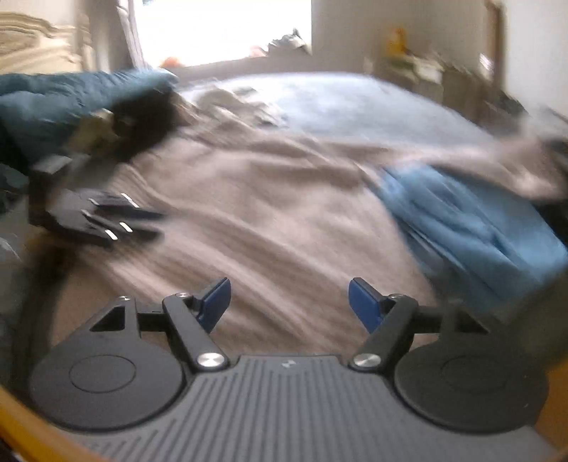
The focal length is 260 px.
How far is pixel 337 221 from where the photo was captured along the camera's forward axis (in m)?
0.325

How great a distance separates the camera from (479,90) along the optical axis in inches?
56.07

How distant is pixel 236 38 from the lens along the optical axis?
212.5 cm

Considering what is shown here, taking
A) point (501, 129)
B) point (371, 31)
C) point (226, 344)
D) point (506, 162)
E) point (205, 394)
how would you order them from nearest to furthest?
1. point (205, 394)
2. point (226, 344)
3. point (506, 162)
4. point (501, 129)
5. point (371, 31)

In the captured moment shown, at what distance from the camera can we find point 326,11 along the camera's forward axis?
1770 mm

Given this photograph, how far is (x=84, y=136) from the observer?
0.509 m

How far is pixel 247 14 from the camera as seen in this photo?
1.978 m

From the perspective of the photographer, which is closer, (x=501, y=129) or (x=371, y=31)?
(x=501, y=129)

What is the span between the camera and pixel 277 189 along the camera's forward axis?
0.389 meters

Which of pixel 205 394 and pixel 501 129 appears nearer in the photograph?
pixel 205 394

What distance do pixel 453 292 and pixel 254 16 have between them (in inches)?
113.33

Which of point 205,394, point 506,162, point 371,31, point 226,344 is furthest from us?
point 371,31

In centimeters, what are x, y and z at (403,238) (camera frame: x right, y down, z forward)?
(12.5, 1.2, 27.1)

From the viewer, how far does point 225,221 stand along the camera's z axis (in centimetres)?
33.1

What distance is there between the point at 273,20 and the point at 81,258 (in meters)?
2.781

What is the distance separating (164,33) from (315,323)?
298.6 cm

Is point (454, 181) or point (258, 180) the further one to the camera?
point (258, 180)

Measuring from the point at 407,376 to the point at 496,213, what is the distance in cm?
28.1

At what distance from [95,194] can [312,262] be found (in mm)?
348

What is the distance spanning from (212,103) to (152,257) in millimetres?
682

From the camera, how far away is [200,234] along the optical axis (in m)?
0.312

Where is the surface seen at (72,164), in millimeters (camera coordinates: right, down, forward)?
(-688, -202, 606)

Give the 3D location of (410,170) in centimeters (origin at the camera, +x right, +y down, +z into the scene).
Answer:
(15.6, -7.4, 30.9)
